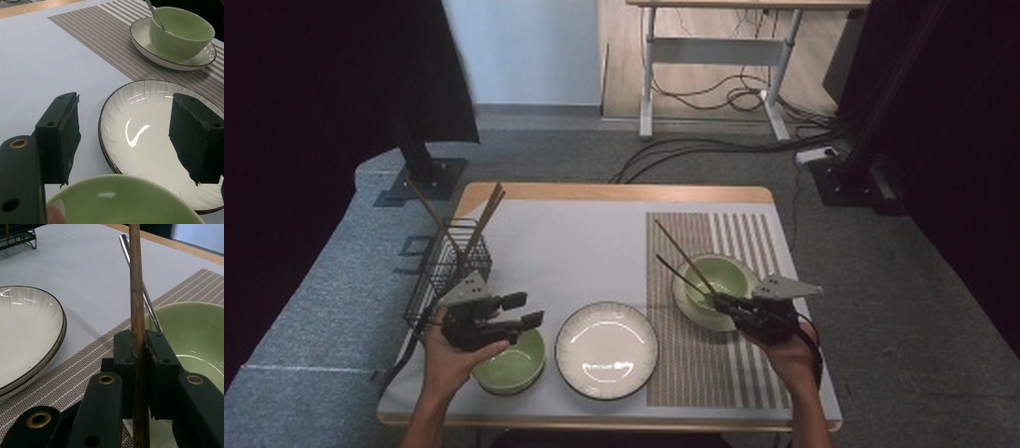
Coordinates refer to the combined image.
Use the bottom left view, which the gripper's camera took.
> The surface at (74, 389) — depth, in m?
0.221
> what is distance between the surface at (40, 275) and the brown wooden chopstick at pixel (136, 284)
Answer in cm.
33.8
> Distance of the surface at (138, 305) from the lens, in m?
0.100
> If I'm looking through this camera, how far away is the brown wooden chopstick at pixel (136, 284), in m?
0.107
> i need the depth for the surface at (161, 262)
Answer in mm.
407
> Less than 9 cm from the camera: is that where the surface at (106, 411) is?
Yes
